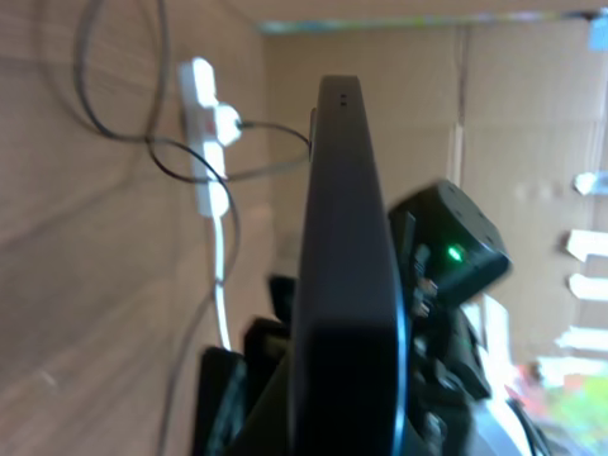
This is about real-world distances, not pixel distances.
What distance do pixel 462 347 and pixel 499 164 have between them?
31.40 inches

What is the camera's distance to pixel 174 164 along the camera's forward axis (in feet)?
1.686

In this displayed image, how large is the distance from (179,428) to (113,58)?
414mm

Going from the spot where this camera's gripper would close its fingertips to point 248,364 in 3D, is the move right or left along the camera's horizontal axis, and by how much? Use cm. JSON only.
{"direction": "left", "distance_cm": 3.1}

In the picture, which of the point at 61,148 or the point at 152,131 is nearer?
the point at 61,148

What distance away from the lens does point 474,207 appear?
26.5 cm

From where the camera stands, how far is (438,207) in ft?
0.769

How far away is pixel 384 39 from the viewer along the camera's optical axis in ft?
3.026

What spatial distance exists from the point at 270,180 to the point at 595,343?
92.9cm

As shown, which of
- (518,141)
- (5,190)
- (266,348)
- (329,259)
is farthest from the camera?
(518,141)

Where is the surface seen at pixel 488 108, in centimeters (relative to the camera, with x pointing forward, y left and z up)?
(92.7, -42.3, 27.5)

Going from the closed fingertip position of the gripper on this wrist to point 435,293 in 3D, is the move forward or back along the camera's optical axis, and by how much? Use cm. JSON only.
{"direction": "forward", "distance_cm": 16.1}

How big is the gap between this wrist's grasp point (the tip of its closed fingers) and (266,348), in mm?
119

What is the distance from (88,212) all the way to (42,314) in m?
0.093

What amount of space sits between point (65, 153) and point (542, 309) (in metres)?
1.087

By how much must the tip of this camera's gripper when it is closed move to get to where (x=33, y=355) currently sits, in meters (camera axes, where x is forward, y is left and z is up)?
(0.204, 0.196, -0.057)

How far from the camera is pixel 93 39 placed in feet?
1.195

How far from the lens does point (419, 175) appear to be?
0.980m

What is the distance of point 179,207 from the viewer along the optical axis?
1.726ft

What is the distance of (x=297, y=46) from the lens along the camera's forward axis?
0.949m

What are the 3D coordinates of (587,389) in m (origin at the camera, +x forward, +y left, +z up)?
(1.059, -0.754, -0.430)

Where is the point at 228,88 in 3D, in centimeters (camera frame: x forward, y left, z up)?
(71.4, 12.9, 24.1)

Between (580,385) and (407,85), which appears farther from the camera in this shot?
(580,385)

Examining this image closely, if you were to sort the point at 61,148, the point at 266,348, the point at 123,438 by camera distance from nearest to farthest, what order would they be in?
the point at 266,348, the point at 61,148, the point at 123,438

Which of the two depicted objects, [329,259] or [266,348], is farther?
[266,348]

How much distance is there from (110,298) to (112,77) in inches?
8.12

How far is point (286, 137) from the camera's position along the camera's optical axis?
101.0cm
